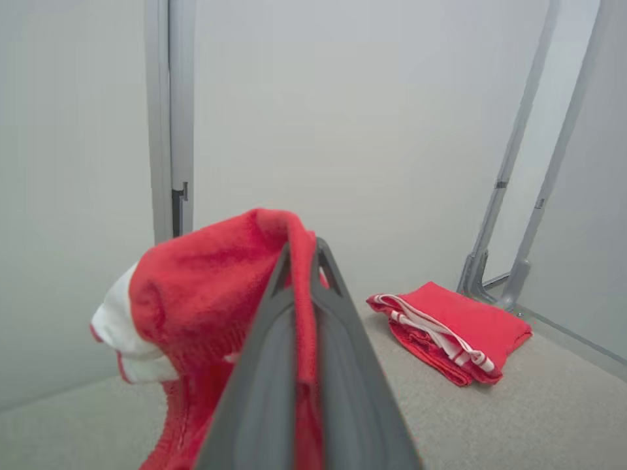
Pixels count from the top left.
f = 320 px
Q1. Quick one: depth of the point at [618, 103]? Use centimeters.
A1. Close to 88.8 centimeters.

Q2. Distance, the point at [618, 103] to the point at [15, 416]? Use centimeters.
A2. It comes to 142.4 centimeters.

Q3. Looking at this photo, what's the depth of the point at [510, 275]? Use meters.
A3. The depth is 1.216 meters.

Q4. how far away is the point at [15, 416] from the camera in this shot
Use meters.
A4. I'd say 0.284 meters.

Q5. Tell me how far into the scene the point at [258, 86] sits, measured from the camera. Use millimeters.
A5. Roughly 553 millimeters from the viewpoint.

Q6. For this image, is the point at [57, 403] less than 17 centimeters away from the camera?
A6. No

